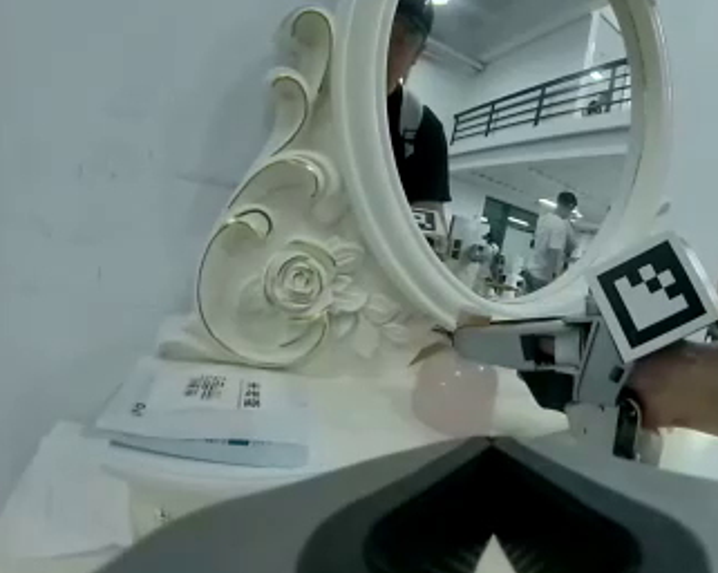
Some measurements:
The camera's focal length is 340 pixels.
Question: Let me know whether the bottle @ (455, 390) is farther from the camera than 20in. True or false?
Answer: false

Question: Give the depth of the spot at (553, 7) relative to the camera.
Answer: The camera is 12.9in from the spot at (553, 7).

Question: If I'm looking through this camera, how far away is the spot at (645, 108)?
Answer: It's roughly 14.9in from the lens.

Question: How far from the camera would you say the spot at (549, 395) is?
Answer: About 9.7in from the camera.

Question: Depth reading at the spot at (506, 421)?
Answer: Its depth is about 11.4in.

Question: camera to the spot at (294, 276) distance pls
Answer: 11.5in from the camera.

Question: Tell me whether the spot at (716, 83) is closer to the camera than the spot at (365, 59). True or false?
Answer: false

